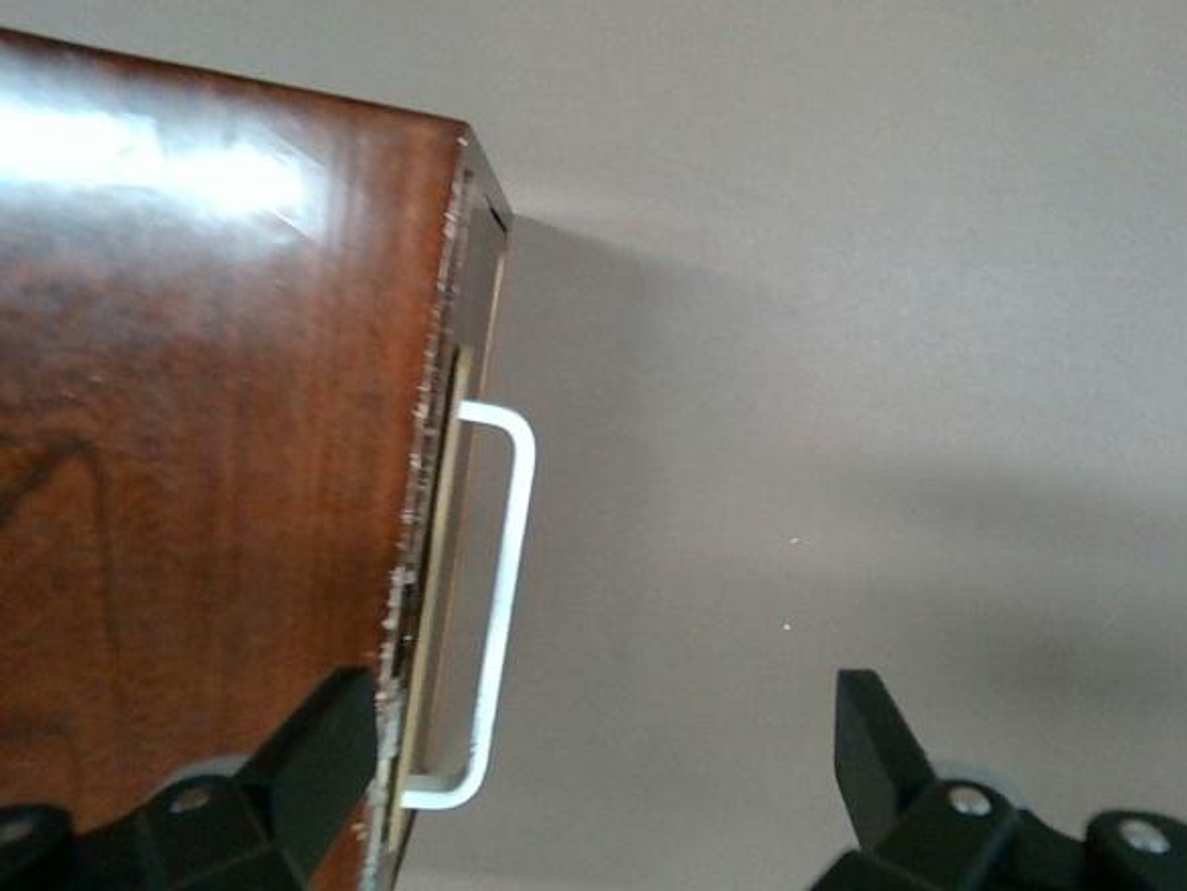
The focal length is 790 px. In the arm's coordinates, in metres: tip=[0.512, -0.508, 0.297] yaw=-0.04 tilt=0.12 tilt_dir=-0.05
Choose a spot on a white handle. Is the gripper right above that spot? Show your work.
White handle: pixel (426, 790)
Going straight down, the gripper lands at: (577, 474)
Gap right in the picture ≈ -0.066 m
Gap up in the picture ≈ -0.099 m
Picture right, in the arm's axes = (cos(yaw), sin(yaw)) = (cos(-0.04), sin(-0.04)) = (0.999, -0.040)
Picture up, in the arm's axes = (-sin(yaw), cos(yaw)) = (0.040, 0.999)
Move = gap right × picture right + gap up × picture up = -0.066 × (0.999, -0.040) + (-0.099) × (0.040, 0.999) = (-0.070, -0.096) m
Target = tip + move = (0.512, -0.508) + (-0.070, -0.096) = (0.442, -0.604) m
Length of the move = √((-0.070)² + (-0.096)²) = 0.119 m
Lined up (within 0.02 m)? 0.119 ≥ 0.02, so no
